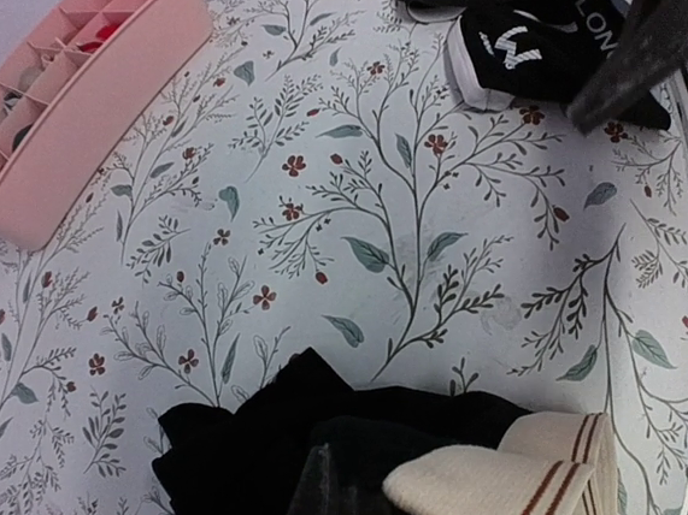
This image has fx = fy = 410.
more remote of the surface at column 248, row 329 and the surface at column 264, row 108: The surface at column 264, row 108
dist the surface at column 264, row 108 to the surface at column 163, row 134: 9.4 cm
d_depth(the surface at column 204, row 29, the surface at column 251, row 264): 9.2 cm
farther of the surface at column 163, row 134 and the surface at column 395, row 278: The surface at column 163, row 134
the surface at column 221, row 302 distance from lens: 24.5 cm
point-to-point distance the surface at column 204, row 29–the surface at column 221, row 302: 27.6 cm
